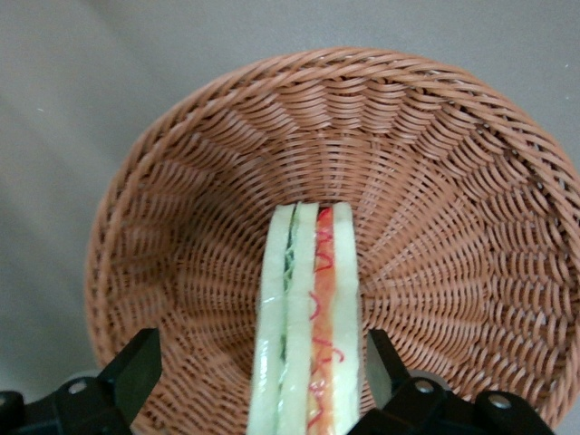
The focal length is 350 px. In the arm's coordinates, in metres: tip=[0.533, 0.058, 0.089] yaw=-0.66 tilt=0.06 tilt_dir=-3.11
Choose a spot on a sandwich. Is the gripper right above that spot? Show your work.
Sandwich: at (305, 326)
Going straight down, the gripper lands at: (269, 319)
Error right in the image: about 0.019 m
Error up in the image: about -0.002 m
Image right, in the arm's axes = (cos(yaw), sin(yaw)) = (cos(-0.66), sin(-0.66)) = (0.790, -0.613)
Image up, in the arm's axes = (-sin(yaw), cos(yaw)) = (0.613, 0.790)
Move = error right * image right + error up * image up = 0.019 * (0.790, -0.613) + (-0.002) * (0.613, 0.790) = (0.014, -0.013) m
Goal = tip + move = (0.533, 0.058) + (0.014, -0.013) = (0.547, 0.045) m
Length of the move = sqrt(0.014^2 + (-0.013)^2) = 0.019 m
Lined up (within 0.02 m)? 0.019 < 0.02, so yes
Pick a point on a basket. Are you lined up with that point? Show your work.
Basket: at (181, 208)
Going straight down, the gripper lands at: (269, 319)
Error right in the image: about -0.062 m
Error up in the image: about 0.047 m
Image right, in the arm's axes = (cos(yaw), sin(yaw)) = (cos(-0.66), sin(-0.66)) = (0.790, -0.613)
Image up, in the arm's axes = (-sin(yaw), cos(yaw)) = (0.613, 0.790)
Move = error right * image right + error up * image up = -0.062 * (0.790, -0.613) + 0.047 * (0.613, 0.790) = (-0.020, 0.075) m
Goal = tip + move = (0.533, 0.058) + (-0.020, 0.075) = (0.513, 0.133) m
Length of the move = sqrt((-0.020)^2 + 0.075^2) = 0.078 m
Lined up (within 0.02 m)? 0.078 >= 0.02, so no
